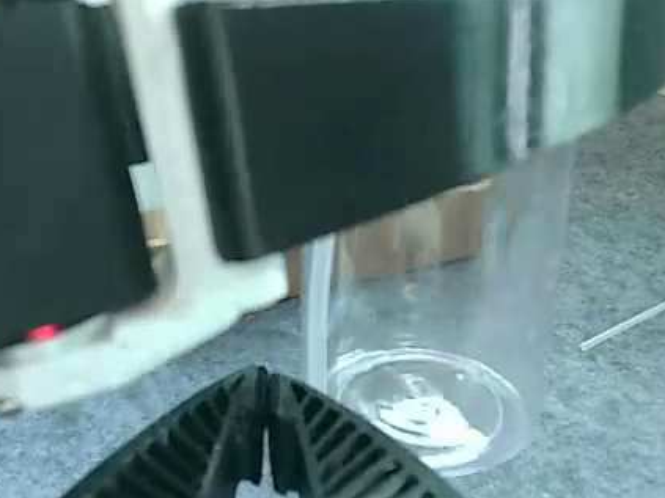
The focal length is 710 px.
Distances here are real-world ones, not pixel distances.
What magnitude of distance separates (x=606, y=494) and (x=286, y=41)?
0.694 feet

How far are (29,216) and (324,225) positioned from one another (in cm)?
2.7

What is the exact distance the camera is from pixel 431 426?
0.251 meters

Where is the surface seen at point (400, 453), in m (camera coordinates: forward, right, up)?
(0.102, 0.010, -0.029)

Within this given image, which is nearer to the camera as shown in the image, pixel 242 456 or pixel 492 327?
pixel 242 456

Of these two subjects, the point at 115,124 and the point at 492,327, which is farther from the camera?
the point at 492,327

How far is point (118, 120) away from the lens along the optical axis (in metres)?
0.064

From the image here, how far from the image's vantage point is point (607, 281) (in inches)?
12.03

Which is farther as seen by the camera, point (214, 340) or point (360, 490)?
point (214, 340)

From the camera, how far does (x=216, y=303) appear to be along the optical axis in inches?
2.72

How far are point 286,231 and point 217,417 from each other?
56 mm

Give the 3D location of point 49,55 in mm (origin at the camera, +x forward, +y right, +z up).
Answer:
(60, -24, 16)

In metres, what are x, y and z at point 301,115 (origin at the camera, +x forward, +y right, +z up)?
(0.064, -0.003, 0.012)

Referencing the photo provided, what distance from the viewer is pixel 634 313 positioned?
29.0 cm

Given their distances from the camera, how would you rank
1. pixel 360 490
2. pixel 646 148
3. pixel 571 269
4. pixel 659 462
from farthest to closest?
pixel 646 148
pixel 571 269
pixel 659 462
pixel 360 490

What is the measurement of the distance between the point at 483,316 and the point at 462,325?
0.010m

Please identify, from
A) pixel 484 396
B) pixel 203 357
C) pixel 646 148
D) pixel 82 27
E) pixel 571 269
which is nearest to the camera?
pixel 82 27

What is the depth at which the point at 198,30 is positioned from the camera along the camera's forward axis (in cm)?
6.1

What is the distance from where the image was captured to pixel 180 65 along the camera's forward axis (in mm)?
62

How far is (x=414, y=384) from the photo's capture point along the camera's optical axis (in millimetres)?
267

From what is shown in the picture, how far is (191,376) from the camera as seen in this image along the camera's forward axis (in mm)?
273

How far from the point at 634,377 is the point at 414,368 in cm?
8.0
